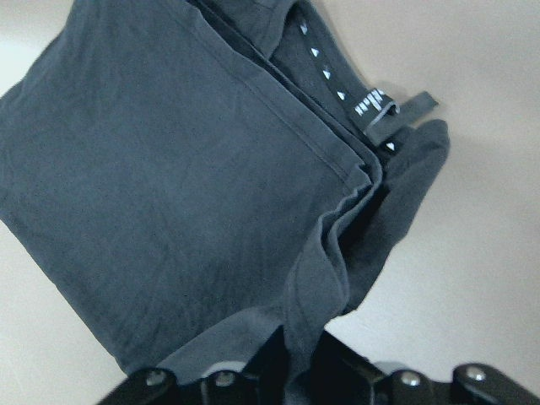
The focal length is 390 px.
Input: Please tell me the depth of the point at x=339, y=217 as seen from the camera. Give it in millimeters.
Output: Roughly 196 mm.
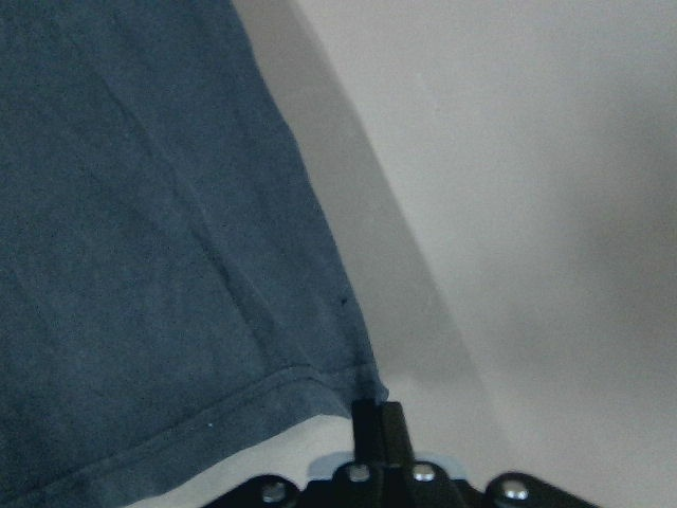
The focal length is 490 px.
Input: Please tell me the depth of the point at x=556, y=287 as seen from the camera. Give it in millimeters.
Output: Roughly 180 mm.
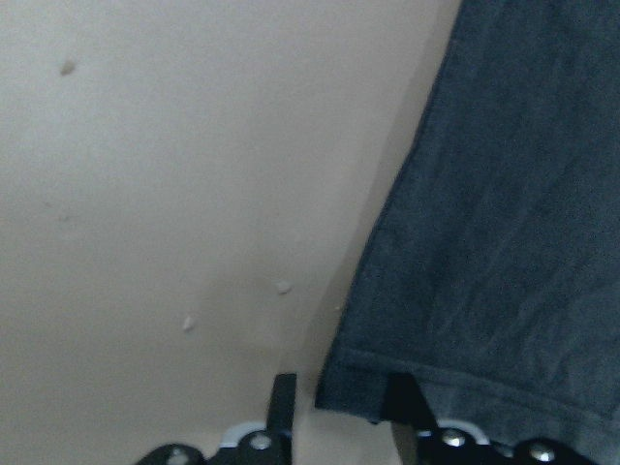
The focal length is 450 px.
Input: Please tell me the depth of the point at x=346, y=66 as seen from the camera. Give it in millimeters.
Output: Roughly 154 mm.
